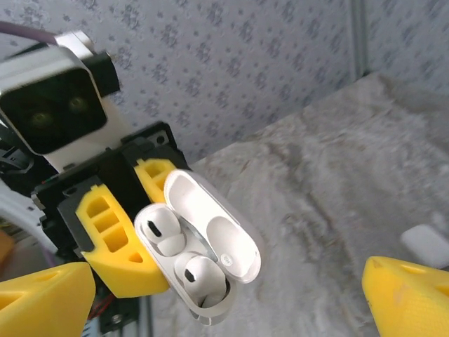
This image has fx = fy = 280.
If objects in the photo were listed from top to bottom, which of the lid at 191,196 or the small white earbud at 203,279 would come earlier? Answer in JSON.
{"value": "the lid"}
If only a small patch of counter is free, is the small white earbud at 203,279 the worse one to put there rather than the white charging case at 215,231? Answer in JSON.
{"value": "no"}
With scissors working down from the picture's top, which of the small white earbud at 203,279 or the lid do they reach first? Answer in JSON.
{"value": "the lid"}
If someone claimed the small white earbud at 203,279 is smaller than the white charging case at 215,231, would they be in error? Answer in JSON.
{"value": "no"}
